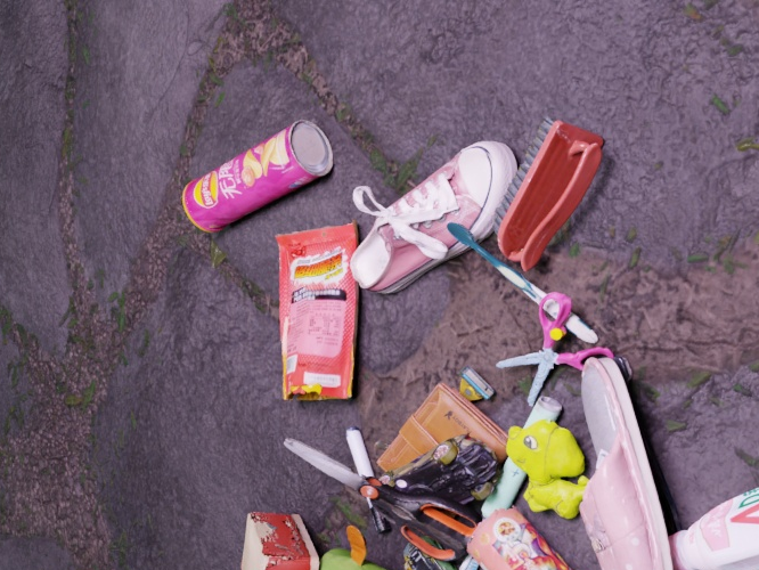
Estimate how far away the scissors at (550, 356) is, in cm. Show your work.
Opposite edges: (497, 367), (572, 306)
Real span across the view ≈ 9.6 cm
Apparent span = √((572 - 497)² + (367 - 306)²) = 97 px
Focal length ≈ 1050 px
Distance from the camera = focal length · real span / apparent span = 1050 · 9.6 / 97 = 103.9 cm
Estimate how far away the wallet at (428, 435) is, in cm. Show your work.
Opposite edges: (377, 457), (506, 456)
Real span across the view ≈ 13.9 cm
Apparent span = √((506 - 377)² + (457 - 456)²) = 129 px
Distance from the camera = focal length · real span / apparent span = 1050 · 13.9 / 129 = 113.1 cm
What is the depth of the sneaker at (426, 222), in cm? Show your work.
Opposite edges: (360, 287), (511, 149)
Real span across the view ≈ 21.7 cm
Apparent span = √((511 - 360)² + (287 - 149)²) = 205 px
Distance from the camera = focal length · real span / apparent span = 1050 · 21.7 / 205 = 111.1 cm
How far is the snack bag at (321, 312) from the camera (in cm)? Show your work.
Opposite edges: (316, 228), (322, 399)
Real span across the view ≈ 20.3 cm
Apparent span = √((322 - 316)² + (399 - 228)²) = 171 px
Distance from the camera = focal length · real span / apparent span = 1050 · 20.3 / 171 = 124.6 cm
